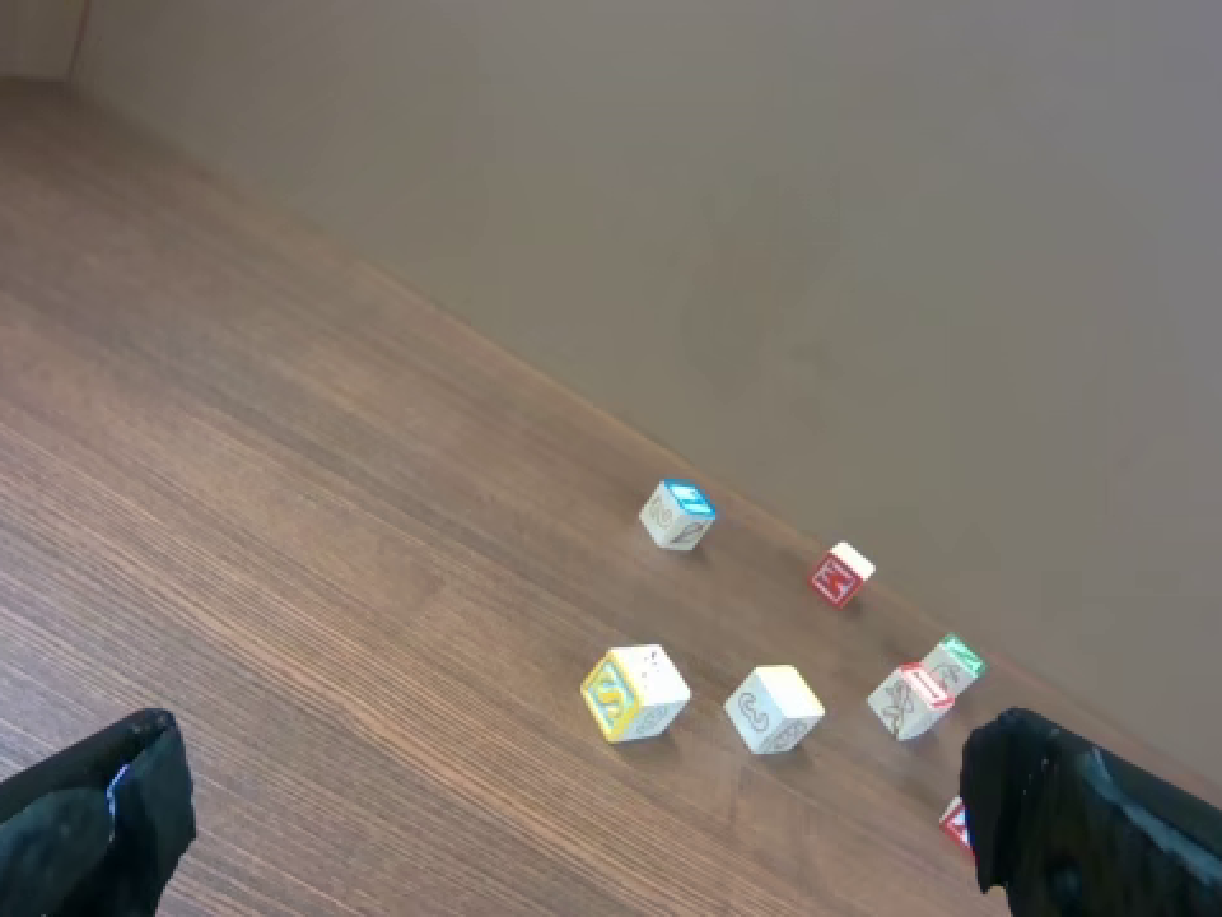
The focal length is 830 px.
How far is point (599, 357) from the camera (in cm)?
62.0
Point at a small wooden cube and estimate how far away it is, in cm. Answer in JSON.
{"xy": [772, 709], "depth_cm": 38.5}
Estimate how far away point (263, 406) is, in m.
0.41
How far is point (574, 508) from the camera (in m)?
0.49
